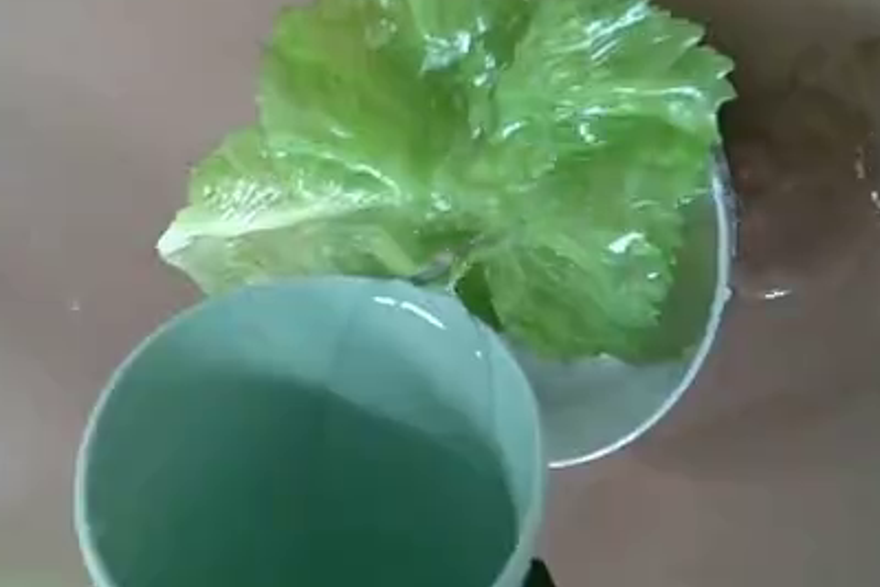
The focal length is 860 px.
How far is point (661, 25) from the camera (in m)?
0.165
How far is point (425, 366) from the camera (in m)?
0.137
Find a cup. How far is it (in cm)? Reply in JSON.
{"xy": [313, 469], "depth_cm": 15.6}
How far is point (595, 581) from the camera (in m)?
0.271
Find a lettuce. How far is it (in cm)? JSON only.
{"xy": [489, 119], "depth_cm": 19.8}
